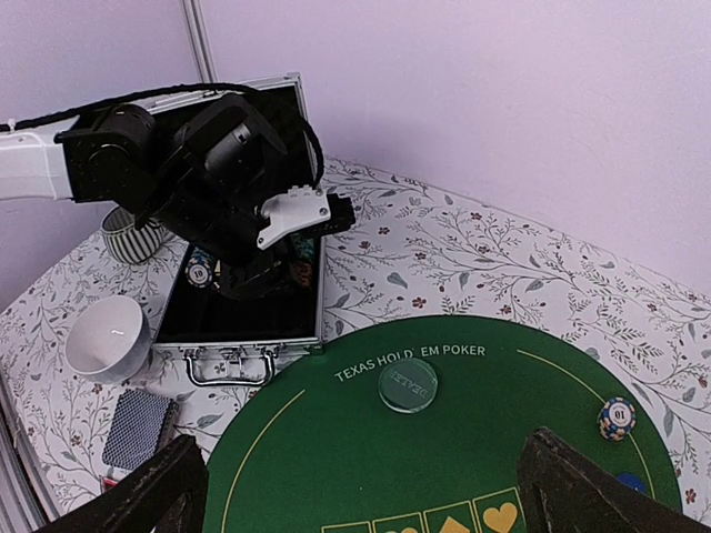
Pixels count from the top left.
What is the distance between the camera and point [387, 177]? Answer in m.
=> 0.654 m.
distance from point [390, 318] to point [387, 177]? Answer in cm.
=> 30.4 cm.
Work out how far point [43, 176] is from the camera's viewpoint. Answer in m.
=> 0.211 m.
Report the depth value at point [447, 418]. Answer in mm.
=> 342 mm.
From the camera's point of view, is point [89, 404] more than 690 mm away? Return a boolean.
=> False
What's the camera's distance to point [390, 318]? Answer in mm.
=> 440 mm.
